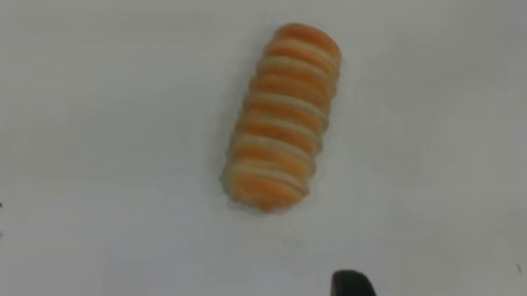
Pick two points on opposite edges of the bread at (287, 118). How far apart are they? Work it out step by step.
Actual size ≈ 6.1 cm
Edge pixels: (243, 105), (324, 129)
Size in the image = √((324 - 243)² + (129 - 105)²) = 84 px
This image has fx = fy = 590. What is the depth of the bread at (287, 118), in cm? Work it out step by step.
Distance = focal length × actual size / size in the image = 590 × 6.1 / 84 = 42.8 cm
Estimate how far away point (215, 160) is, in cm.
43.7
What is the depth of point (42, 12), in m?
0.458
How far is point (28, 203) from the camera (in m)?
0.407
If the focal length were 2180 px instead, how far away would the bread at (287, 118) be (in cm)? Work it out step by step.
Distance = focal length × actual size / size in the image = 2180 × 6.1 / 84 = 158.3 cm
